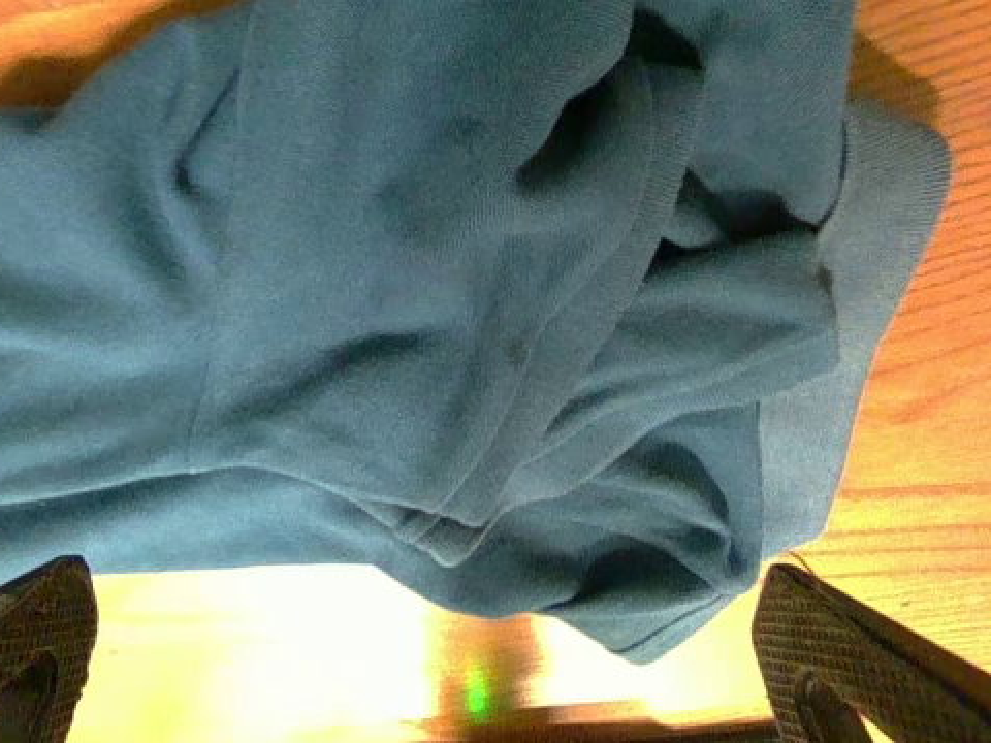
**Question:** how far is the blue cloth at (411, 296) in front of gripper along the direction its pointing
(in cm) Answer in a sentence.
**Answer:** Looking down the gripper's axis, the fingertips are behind the blue cloth at (411, 296) by 12.3 cm.

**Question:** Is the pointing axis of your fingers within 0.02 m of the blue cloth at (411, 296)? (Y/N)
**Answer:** Y.

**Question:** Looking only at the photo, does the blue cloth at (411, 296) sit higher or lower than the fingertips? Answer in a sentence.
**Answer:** The blue cloth at (411, 296) is higher in the photo.

